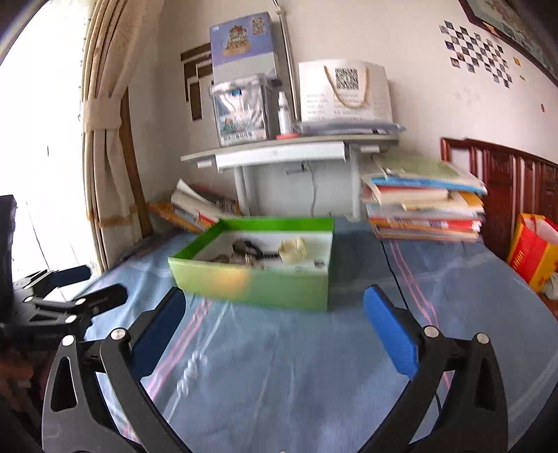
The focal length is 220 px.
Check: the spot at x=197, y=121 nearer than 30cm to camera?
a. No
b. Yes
a.
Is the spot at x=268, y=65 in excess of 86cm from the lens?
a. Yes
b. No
b.
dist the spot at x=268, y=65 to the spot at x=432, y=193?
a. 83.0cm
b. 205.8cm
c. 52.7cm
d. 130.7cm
c.
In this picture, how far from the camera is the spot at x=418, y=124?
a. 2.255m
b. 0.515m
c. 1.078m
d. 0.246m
b.
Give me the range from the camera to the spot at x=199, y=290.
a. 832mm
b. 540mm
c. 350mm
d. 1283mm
c.
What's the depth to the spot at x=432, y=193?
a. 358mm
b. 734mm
a.
